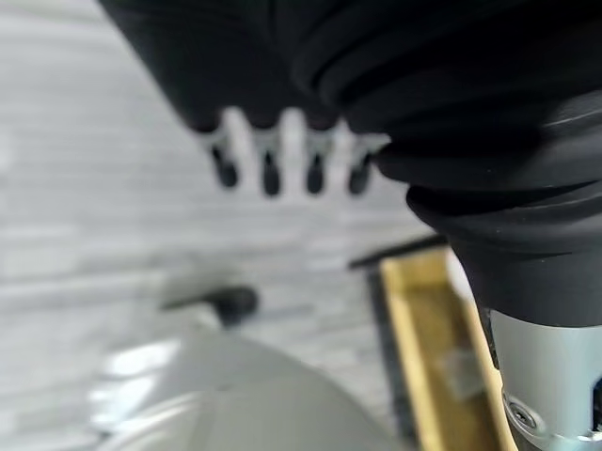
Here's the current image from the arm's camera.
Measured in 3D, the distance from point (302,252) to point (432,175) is 56.0 centimeters.
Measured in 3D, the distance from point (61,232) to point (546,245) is 62.8 centimeters.
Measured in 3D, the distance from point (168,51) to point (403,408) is 72.5 centimeters.
